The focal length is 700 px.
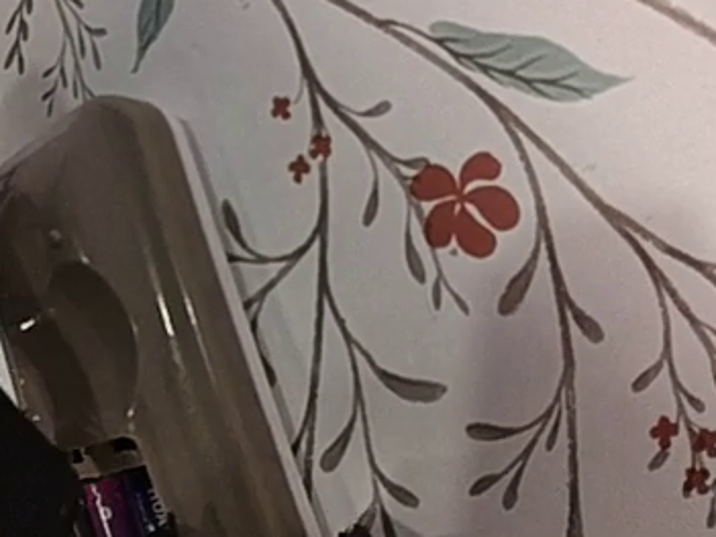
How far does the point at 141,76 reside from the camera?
12.1cm

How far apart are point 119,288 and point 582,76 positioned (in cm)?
7.4

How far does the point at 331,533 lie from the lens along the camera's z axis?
0.108 m

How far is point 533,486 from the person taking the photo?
9.5 cm

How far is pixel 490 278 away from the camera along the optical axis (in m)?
0.097

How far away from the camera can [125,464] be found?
0.099 meters

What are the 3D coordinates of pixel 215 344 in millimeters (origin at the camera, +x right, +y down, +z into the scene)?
(-21, 11, 102)

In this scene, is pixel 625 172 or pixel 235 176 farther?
pixel 235 176

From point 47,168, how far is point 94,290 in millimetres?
23

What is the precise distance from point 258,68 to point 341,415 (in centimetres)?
5.8

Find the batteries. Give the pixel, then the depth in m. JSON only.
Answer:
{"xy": [113, 509], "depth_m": 0.101}

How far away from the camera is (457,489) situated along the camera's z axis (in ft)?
0.327

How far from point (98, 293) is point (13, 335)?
21mm

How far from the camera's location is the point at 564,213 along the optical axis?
3.63 inches

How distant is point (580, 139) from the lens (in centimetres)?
9.1

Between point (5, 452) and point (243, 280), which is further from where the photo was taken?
point (243, 280)

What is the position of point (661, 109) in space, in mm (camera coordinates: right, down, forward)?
(41, -20, 86)
